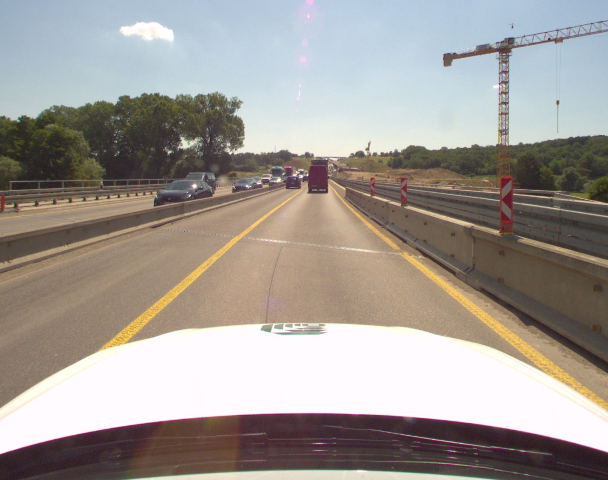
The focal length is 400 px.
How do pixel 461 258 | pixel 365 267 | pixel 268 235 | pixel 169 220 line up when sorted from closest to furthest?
pixel 461 258 → pixel 365 267 → pixel 268 235 → pixel 169 220

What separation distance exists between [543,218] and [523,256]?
5.31ft

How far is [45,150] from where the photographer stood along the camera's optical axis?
240 ft

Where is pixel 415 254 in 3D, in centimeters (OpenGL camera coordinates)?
(217, -25, -799)

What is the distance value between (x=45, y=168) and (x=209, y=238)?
80733mm

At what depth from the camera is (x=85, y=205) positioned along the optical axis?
2133 cm

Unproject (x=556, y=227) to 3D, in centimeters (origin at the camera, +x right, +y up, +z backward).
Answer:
(334, 19, -544)

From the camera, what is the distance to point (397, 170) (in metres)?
9.99

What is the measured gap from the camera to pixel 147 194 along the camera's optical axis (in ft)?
108

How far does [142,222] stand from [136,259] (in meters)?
4.16

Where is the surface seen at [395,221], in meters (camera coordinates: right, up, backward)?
(2.43, 0.51, -10.71)

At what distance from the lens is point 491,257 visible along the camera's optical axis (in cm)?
528

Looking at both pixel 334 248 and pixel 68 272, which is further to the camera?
pixel 334 248

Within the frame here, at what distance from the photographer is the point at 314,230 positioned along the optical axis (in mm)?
11502

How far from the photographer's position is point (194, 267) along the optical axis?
6.68 m

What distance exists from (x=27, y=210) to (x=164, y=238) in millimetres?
11976

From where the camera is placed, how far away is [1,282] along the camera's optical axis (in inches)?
224

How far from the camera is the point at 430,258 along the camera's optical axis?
7527 mm

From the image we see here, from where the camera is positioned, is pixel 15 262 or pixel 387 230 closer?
pixel 15 262

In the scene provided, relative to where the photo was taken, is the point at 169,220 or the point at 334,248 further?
the point at 169,220

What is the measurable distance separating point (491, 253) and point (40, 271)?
266 inches

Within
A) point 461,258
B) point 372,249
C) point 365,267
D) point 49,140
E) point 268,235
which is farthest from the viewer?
point 49,140

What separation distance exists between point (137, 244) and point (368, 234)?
18.9ft
